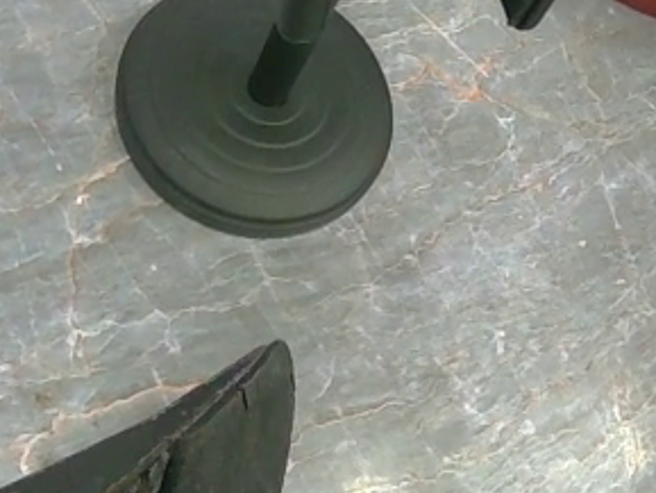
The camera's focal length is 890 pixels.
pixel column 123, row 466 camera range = 0.097m
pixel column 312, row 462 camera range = 0.351m
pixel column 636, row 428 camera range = 0.390m
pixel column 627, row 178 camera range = 0.427m
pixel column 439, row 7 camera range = 0.424m
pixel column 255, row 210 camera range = 0.359m
